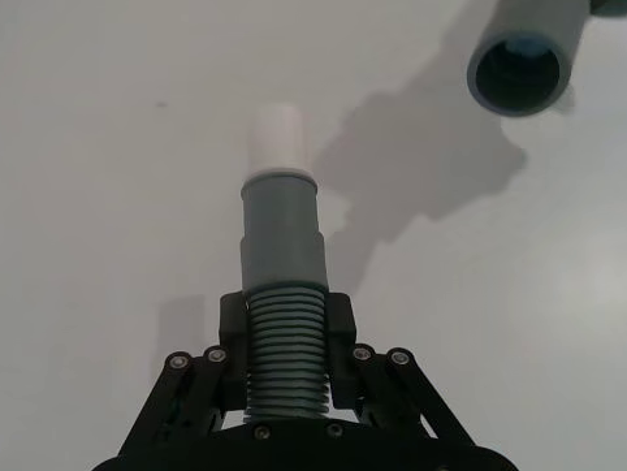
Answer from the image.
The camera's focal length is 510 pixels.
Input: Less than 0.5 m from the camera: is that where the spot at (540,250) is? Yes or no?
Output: yes
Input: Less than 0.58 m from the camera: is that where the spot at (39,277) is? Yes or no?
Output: yes
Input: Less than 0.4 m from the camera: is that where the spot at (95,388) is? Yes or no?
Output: yes
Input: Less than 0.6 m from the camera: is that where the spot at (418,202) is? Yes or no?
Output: yes
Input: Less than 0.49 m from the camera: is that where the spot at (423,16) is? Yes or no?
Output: yes
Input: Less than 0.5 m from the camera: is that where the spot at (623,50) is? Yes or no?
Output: yes
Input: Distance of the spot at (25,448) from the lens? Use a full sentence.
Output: The spot at (25,448) has a depth from the camera of 0.240 m.
